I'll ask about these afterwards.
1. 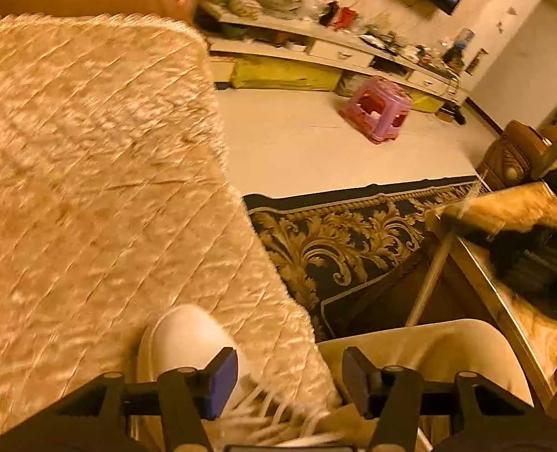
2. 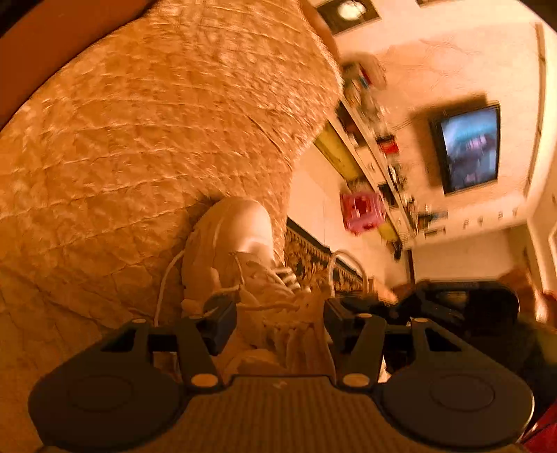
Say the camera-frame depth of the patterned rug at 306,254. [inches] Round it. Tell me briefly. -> Its depth is about 53 inches.
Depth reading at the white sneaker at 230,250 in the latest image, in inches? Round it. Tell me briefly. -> 11 inches, roughly.
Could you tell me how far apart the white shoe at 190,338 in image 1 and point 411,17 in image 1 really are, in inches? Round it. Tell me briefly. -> Best guess: 103 inches.
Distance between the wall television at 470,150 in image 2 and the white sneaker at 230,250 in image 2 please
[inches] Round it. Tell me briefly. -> 97 inches
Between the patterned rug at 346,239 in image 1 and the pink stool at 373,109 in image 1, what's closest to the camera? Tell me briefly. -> The patterned rug, I think.
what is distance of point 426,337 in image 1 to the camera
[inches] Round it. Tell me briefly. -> Maybe 13 inches.
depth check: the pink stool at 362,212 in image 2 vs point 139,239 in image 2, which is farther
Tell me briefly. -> The pink stool at 362,212 in image 2 sits farther back.
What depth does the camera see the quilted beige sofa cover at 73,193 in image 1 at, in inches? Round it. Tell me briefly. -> 16 inches, roughly.
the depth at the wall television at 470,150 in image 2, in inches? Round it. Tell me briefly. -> Approximately 70 inches.
